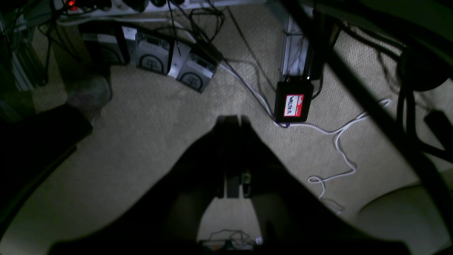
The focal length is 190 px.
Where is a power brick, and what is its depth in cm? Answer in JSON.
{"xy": [294, 104], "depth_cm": 58.4}
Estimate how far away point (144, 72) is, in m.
0.627
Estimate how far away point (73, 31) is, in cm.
54.9
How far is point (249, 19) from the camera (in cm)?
53.0
